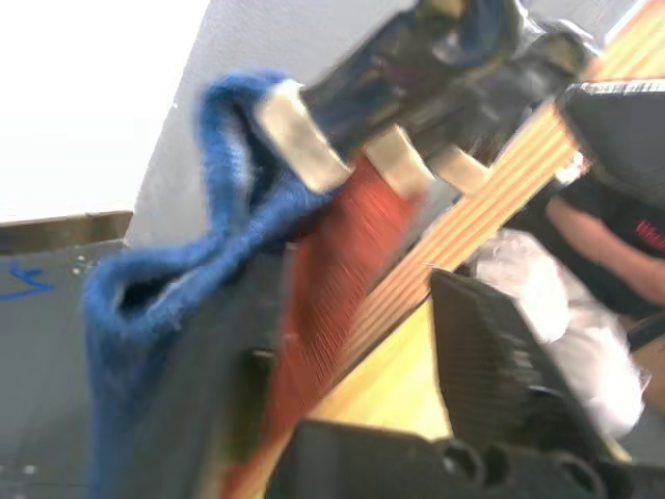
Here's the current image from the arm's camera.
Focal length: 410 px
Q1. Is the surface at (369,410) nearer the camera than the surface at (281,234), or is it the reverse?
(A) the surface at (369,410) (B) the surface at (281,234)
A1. B

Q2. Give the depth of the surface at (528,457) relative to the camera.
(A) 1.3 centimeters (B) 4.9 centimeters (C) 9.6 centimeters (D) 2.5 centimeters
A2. B

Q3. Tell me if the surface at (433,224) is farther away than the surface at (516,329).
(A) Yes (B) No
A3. A

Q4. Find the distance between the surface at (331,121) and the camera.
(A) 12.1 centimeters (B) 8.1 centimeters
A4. B

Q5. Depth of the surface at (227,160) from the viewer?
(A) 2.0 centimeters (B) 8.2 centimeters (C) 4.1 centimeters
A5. B

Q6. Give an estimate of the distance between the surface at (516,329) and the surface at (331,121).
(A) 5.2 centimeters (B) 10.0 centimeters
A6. A

